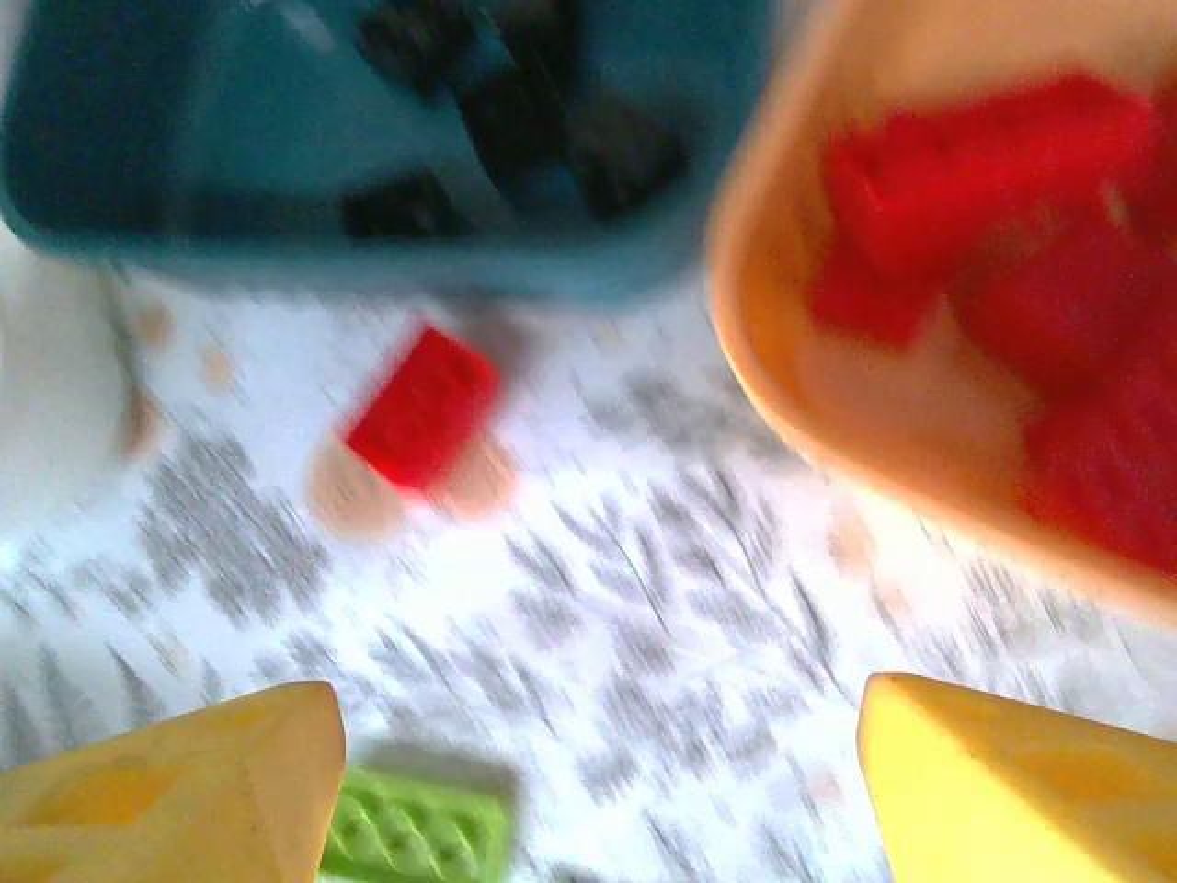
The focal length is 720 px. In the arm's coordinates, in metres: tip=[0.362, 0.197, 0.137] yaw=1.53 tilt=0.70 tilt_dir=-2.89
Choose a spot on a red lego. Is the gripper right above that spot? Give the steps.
Red lego: at (431, 409)
Spot straight below the gripper: (701, 653)
Gap right in the image ≈ -0.076 m
Gap up in the image ≈ 0.075 m
Image right, in the arm's axes = (cos(yaw), sin(yaw)) = (cos(1.53), sin(1.53)) = (0.041, 0.999)
Image up, in the arm's axes = (-sin(yaw), cos(yaw)) = (-0.999, 0.041)
Move = gap right · image right + gap up · image up = -0.076 · (0.041, 0.999) + 0.075 · (-0.999, 0.041) = (-0.078, -0.073) m
Goal = tip + move = (0.362, 0.197) + (-0.078, -0.073) = (0.284, 0.124) m
Distance to move = √((-0.078)² + (-0.073)²) = 0.107 m
Lined up (within 0.02 m)? 0.107 ≥ 0.02, so no
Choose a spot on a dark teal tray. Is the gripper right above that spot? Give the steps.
Dark teal tray: at (186, 137)
Spot straight below the gripper: (701, 653)
Gap right in the image ≈ -0.193 m
Gap up in the image ≈ 0.202 m
Image right, in the arm's axes = (cos(yaw), sin(yaw)) = (cos(1.53), sin(1.53)) = (0.041, 0.999)
Image up, in the arm's axes = (-sin(yaw), cos(yaw)) = (-0.999, 0.041)
Move = gap right · image right + gap up · image up = -0.193 · (0.041, 0.999) + 0.202 · (-0.999, 0.041) = (-0.210, -0.185) m
Goal = tip + move = (0.362, 0.197) + (-0.210, -0.185) = (0.152, 0.012) m
Distance to move = √((-0.210)² + (-0.185)²) = 0.280 m
Lined up (within 0.02 m)? 0.280 ≥ 0.02, so no
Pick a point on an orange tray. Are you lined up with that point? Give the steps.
Orange tray: at (922, 427)
Spot straight below the gripper: (701, 653)
Gap right in the image ≈ 0.067 m
Gap up in the image ≈ 0.063 m
Image right, in the arm's axes = (cos(yaw), sin(yaw)) = (cos(1.53), sin(1.53)) = (0.041, 0.999)
Image up, in the arm's axes = (-sin(yaw), cos(yaw)) = (-0.999, 0.041)
Move = gap right · image right + gap up · image up = 0.067 · (0.041, 0.999) + 0.063 · (-0.999, 0.041) = (-0.060, 0.070) m
Goal = tip + move = (0.362, 0.197) + (-0.060, 0.070) = (0.302, 0.267) m
Distance to move = √((-0.060)² + 0.070²) = 0.092 m
Lined up (within 0.02 m)? 0.092 ≥ 0.02, so no
